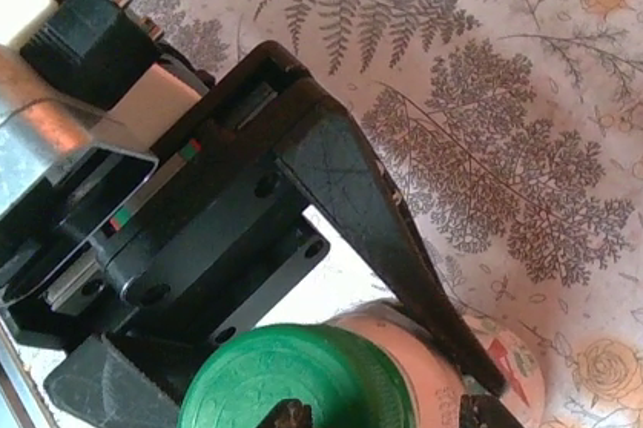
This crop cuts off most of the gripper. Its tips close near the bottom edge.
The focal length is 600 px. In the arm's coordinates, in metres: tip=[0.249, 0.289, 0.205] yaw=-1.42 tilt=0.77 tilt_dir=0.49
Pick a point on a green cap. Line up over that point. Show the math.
Green cap: pixel (327, 367)
Spot straight below the gripper: (394, 424)
Error right in the image ~ -0.011 m
Error up in the image ~ 0.010 m
Image right, in the arm's axes = (cos(yaw), sin(yaw)) = (cos(-1.42), sin(-1.42)) = (0.150, -0.989)
Image up, in the arm's axes = (-sin(yaw), cos(yaw)) = (0.989, 0.150)
Move = error right * image right + error up * image up = -0.011 * (0.150, -0.989) + 0.010 * (0.989, 0.150) = (0.008, 0.012) m
Goal = tip + move = (0.249, 0.289) + (0.008, 0.012) = (0.257, 0.301) m
Length of the move = sqrt(0.008**2 + 0.012**2) = 0.014 m
Lined up already (within 0.02 m)? 0.014 < 0.02, so yes
